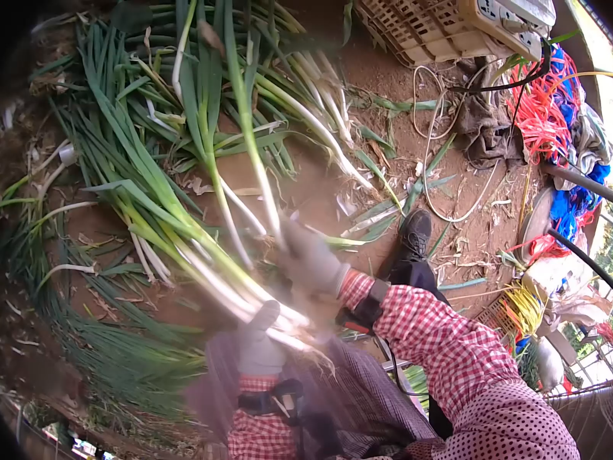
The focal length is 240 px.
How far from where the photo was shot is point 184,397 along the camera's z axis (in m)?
0.81

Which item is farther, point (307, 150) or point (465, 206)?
point (465, 206)

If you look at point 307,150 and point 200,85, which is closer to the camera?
point 200,85

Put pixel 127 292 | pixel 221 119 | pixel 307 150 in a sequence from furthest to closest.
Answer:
pixel 127 292, pixel 307 150, pixel 221 119

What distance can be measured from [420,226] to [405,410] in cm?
46.9

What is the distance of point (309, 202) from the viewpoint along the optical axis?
56.5 cm

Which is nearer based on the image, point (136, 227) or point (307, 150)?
point (136, 227)

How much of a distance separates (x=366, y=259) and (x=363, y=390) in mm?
374

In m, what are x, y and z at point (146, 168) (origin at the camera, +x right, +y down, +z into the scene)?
(-0.253, -0.100, 0.301)

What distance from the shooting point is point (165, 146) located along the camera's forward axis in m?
0.42

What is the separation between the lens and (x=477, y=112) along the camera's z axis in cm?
46.8

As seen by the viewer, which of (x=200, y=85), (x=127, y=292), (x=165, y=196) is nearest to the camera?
(x=165, y=196)

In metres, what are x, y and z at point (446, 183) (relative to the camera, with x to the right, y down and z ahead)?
(0.418, -0.146, 0.610)

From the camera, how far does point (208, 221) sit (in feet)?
1.79

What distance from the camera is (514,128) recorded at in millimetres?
467

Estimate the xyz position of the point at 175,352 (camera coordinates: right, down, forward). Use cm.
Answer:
(-53.4, 47.6, 74.1)

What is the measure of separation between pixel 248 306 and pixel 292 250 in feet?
0.34

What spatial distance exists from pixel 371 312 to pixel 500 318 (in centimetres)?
112.7

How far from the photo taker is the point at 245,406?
257mm

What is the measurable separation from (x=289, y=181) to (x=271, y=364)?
38.9 centimetres

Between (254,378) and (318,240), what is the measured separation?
0.730 feet

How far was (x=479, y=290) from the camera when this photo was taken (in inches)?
34.45

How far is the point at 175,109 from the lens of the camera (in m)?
0.39
